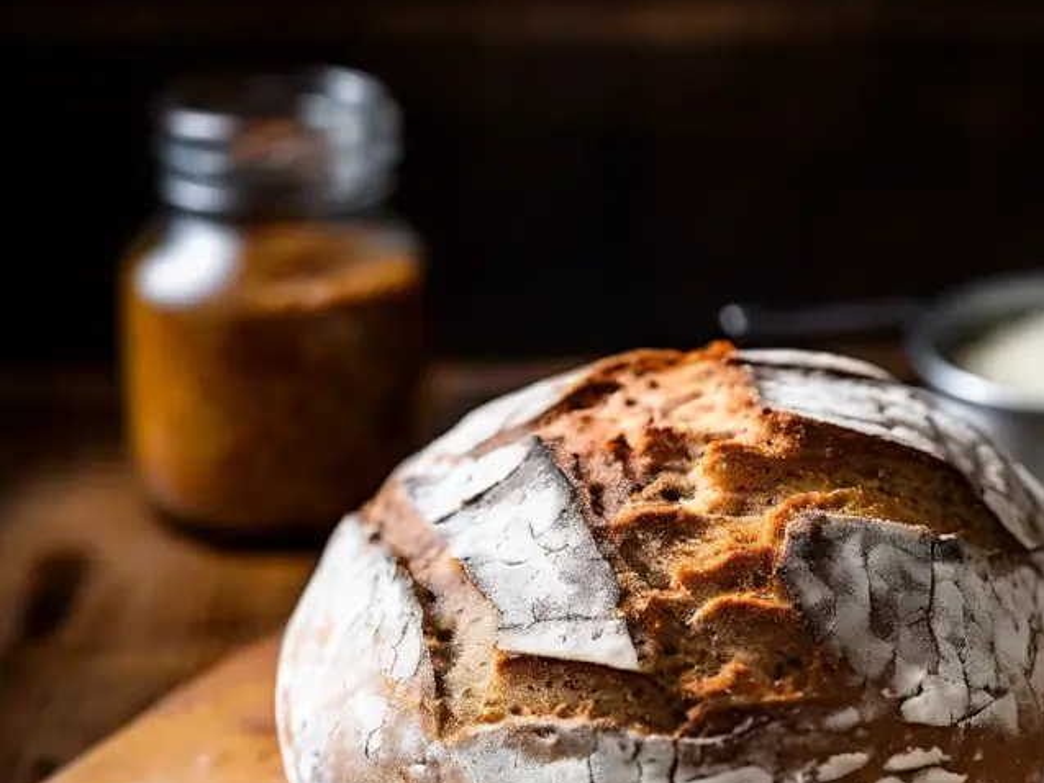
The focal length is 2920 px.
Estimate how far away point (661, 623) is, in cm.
67.7
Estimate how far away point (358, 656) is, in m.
0.705
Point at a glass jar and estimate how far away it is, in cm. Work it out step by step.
Pixel: (271, 307)
Edges: (258, 539), (287, 77)
Size in pixels = sqrt((287 - 258)**2 + (539 - 77)**2) = 463 px
Actual size ~ 14.9 cm
Distance from the camera = focal length * actual size / size in pixels = 2920 * 14.9 / 463 = 94.0 cm
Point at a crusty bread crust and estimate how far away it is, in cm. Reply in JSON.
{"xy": [703, 670], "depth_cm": 67.3}
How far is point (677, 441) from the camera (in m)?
0.717
